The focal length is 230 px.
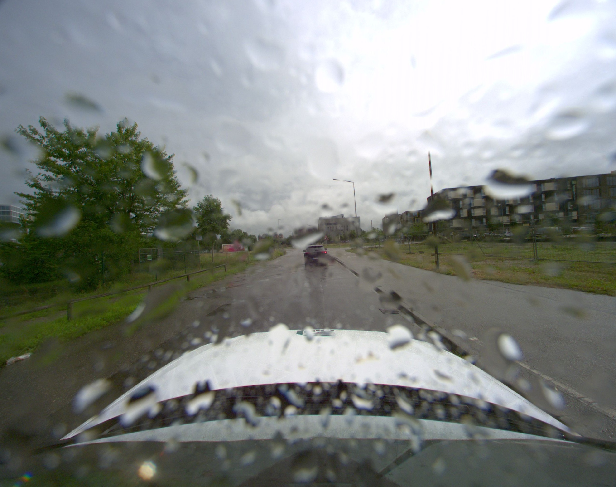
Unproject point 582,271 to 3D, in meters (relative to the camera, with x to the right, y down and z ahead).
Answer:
(8.52, 0.92, 7.27)

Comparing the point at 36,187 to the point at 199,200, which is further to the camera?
the point at 199,200

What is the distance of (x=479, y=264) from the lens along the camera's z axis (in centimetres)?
1078

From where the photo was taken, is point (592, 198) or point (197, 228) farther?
point (592, 198)

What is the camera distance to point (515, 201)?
6992 cm

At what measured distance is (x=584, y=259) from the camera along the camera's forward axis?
31.9 feet

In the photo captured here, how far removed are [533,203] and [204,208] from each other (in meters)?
90.1

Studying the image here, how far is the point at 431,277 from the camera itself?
329 inches

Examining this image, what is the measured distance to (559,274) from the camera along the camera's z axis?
683cm

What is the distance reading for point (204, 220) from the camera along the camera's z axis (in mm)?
22175

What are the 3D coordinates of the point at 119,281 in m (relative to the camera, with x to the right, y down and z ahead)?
(-9.58, 1.95, 11.47)

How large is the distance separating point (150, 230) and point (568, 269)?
70.1 ft

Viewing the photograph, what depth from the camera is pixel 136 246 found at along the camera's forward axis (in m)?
11.4

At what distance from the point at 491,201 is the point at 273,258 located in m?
73.6

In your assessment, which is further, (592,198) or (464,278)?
(592,198)

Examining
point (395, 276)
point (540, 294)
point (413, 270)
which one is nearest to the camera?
point (540, 294)

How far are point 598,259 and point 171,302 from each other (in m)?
17.2

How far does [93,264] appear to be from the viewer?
10.4 metres

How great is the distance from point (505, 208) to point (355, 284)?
85.0 m

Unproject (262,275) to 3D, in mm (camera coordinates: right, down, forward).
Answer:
(-2809, 1852, 12939)

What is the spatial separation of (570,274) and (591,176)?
95999mm

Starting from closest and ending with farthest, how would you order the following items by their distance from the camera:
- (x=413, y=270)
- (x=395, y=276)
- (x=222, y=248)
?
(x=395, y=276) → (x=413, y=270) → (x=222, y=248)

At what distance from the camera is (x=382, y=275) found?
961 cm
